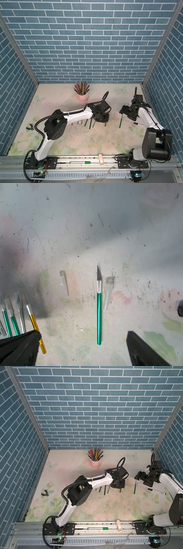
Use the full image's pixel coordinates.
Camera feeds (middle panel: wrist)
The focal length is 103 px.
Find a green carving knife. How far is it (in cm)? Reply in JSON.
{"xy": [99, 309], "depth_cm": 18.0}
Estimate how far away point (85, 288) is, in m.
0.188
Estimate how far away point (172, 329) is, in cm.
14.5
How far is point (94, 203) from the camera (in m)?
0.154
